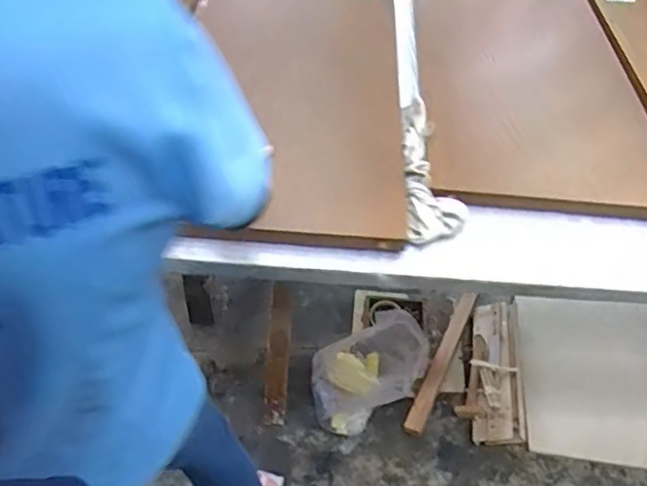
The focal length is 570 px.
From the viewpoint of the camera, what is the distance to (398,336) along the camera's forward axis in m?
1.449

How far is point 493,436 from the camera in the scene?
1.424 meters

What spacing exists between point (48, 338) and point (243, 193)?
5.85 inches

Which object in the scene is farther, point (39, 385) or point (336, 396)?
point (336, 396)

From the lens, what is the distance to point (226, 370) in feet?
5.224

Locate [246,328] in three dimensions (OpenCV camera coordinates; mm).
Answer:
(-238, 262, 1758)

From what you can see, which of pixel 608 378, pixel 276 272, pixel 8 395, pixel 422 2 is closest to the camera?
pixel 8 395

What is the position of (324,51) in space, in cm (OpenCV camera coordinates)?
(0.3, -47.0, 140.7)

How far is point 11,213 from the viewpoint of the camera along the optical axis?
26.0 centimetres

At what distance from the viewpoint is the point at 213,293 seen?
5.735 ft

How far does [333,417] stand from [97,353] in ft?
3.682

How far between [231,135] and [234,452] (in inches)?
30.22

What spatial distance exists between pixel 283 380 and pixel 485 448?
0.537m

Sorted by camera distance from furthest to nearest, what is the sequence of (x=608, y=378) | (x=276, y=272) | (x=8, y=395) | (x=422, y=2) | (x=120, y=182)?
(x=422, y=2) > (x=608, y=378) > (x=276, y=272) > (x=8, y=395) > (x=120, y=182)

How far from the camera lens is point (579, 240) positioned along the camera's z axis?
89.1cm

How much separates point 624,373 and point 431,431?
54.0 cm

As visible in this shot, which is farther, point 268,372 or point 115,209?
point 268,372

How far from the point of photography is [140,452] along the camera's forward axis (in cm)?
55.4

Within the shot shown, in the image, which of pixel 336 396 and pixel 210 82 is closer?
pixel 210 82

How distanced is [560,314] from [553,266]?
759mm

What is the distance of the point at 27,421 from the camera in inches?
14.35

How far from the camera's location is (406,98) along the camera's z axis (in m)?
1.048

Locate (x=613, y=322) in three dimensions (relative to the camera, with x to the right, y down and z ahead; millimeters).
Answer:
(790, 215, 1558)
